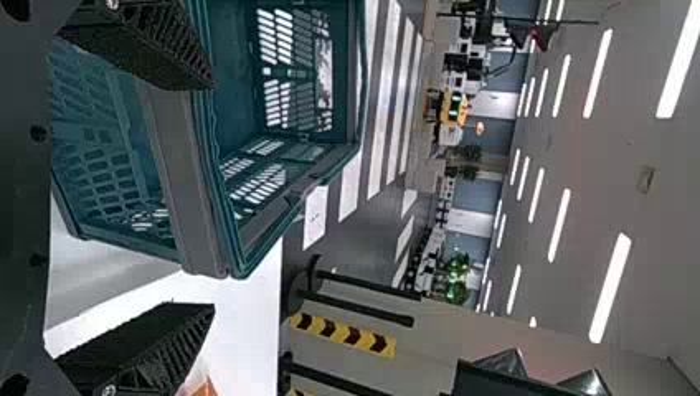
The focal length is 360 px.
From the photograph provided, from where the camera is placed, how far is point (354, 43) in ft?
1.431

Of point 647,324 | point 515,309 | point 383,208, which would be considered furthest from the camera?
point 515,309

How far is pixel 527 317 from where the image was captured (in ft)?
22.076

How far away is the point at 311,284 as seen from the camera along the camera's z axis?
9.442 feet

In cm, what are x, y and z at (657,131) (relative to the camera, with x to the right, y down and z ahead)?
(286.8, -60.9, 330.4)

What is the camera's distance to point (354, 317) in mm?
2684

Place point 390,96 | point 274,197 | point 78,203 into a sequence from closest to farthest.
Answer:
point 78,203, point 274,197, point 390,96

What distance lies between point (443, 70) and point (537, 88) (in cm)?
354.3

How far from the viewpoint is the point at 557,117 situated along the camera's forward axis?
7314 mm

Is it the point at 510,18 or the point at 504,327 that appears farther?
the point at 510,18

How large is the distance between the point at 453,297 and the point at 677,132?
7692 mm

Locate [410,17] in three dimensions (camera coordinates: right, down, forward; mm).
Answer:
(791, -2364, 4694)

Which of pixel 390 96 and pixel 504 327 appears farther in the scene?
pixel 390 96

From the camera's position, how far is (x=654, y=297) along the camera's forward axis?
2.888 m

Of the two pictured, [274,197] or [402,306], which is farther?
[402,306]

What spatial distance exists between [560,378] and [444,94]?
5.265 meters

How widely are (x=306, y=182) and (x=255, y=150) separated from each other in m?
0.130

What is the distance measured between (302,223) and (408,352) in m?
1.146

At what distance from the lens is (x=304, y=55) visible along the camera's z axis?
0.466 meters

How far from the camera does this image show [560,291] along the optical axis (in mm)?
5181

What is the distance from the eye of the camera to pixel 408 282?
361.54 inches

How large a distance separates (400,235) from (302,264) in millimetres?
4552

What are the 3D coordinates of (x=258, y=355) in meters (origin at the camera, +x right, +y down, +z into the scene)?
(-0.169, 0.295, 0.658)
